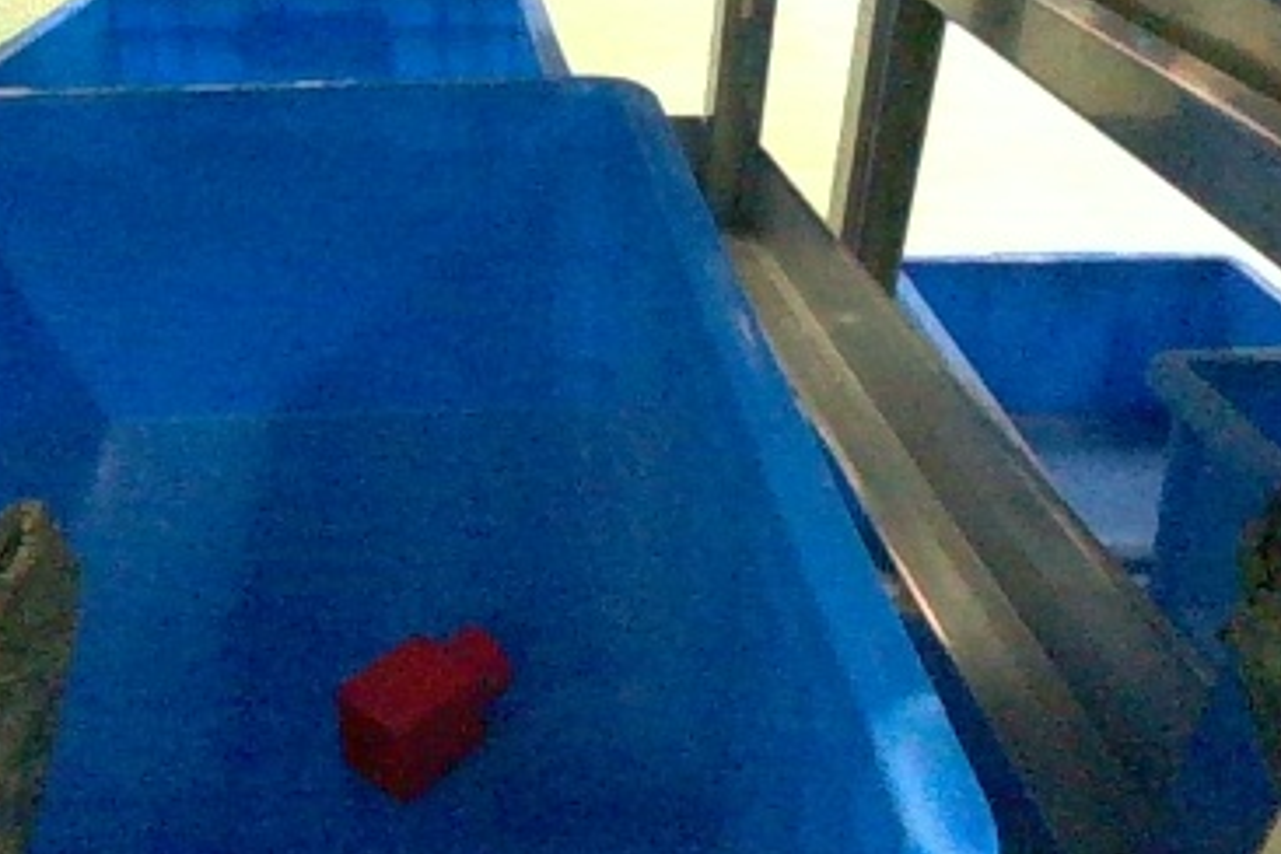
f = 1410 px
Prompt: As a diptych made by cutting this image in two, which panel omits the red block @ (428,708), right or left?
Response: right

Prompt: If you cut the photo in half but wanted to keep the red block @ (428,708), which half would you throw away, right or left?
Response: right

